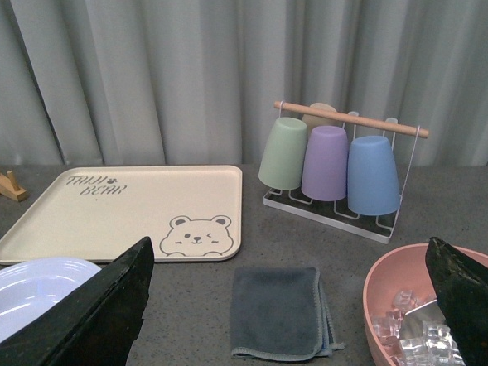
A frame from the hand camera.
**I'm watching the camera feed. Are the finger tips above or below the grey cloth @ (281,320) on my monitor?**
above

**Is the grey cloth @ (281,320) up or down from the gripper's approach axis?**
down

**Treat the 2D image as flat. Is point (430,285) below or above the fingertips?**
below

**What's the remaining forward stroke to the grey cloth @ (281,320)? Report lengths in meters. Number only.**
0.182

